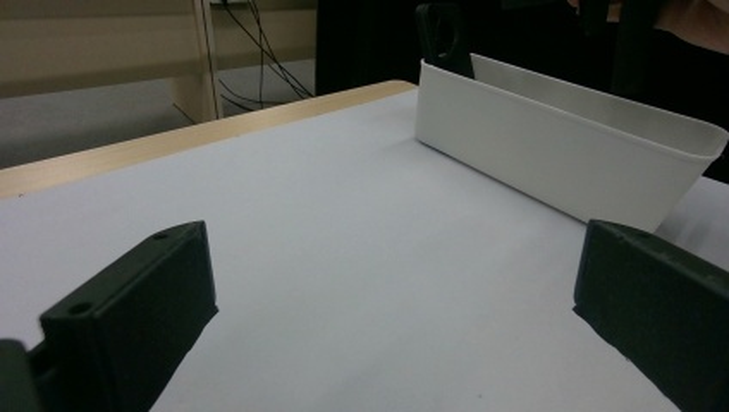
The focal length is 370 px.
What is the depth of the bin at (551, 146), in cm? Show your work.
True size ≈ 25.9 cm
Edges: (419, 105), (691, 185)
Size in the image = sqrt((691 - 419)^2 + (185 - 105)^2) = 284 px
Distance = focal length * true size / size in the image = 370 * 25.9 / 284 = 33.7 cm
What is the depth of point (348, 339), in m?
0.23
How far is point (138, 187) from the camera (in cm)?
33.7
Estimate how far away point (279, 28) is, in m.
1.69
